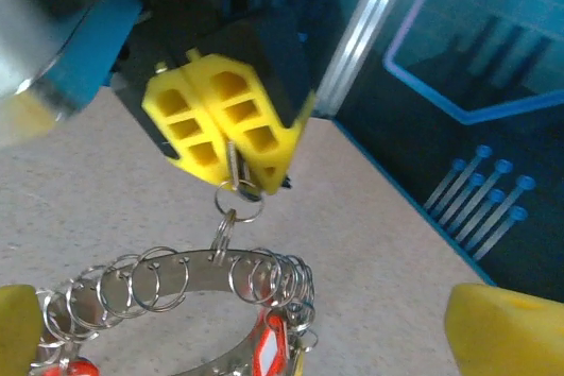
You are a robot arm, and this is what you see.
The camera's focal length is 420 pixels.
> How far forward of the tool tip is the red tag located at 271,348, along the tool axis in cm? No need to be exact.
7
> Determine whether the gripper is lined up with the red tag located at 271,348 to a tolerance of 4 cm. Answer yes or no.
No.
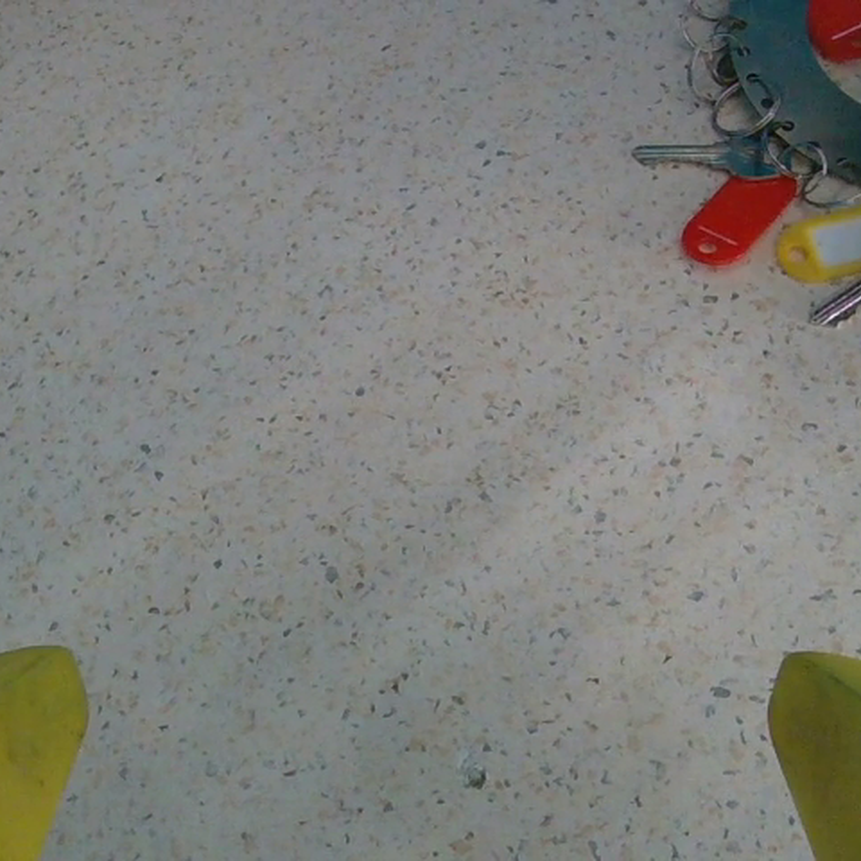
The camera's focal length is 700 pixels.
> How far forward of the tool tip is the red tag located at 739,214, along the tool axis in cm? No need to be exact.
18
